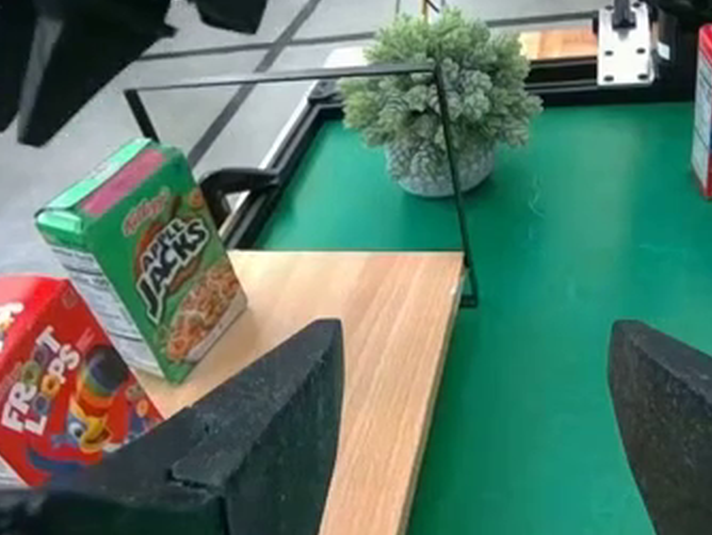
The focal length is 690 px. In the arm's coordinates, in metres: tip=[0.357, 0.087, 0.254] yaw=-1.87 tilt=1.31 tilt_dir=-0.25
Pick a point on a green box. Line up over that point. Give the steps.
Green box: at (126, 229)
Where the gripper would land: below the image
Offset right in the image ≈ -0.179 m
Offset up in the image ≈ 0.211 m
Image right, in the arm's axes = (cos(yaw), sin(yaw)) = (cos(-1.87), sin(-1.87)) = (-0.295, -0.956)
Image up, in the arm's axes = (-sin(yaw), cos(yaw)) = (0.956, -0.295)
Move = offset right × image right + offset up × image up = -0.179 × (-0.295, -0.956) + 0.211 × (0.956, -0.295) = (0.255, 0.109) m
Goal = tip + move = (0.357, 0.087) + (0.255, 0.109) = (0.612, 0.196) m
Distance to move = √(0.255² + 0.109²) = 0.277 m
Lined up to begin with (within 0.02 m)? 0.277 ≥ 0.02, so no
